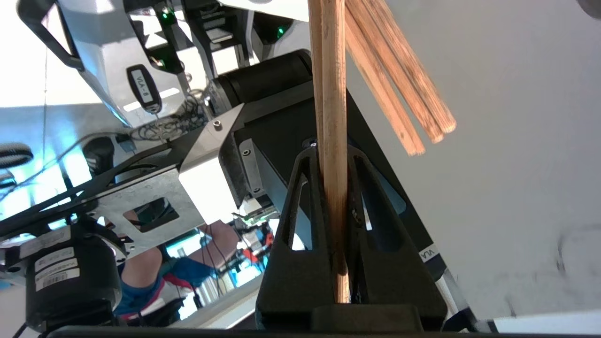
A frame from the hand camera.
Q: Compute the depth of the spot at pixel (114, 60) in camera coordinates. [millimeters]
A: 543 millimeters.
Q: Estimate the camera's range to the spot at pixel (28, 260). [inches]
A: 12.8 inches.
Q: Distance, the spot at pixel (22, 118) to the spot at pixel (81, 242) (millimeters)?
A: 857 millimeters.
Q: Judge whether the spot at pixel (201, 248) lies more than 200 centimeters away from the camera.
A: Nope.
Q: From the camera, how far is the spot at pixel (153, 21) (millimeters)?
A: 563 millimeters.
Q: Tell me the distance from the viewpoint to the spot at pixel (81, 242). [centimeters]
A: 34.2 centimeters.
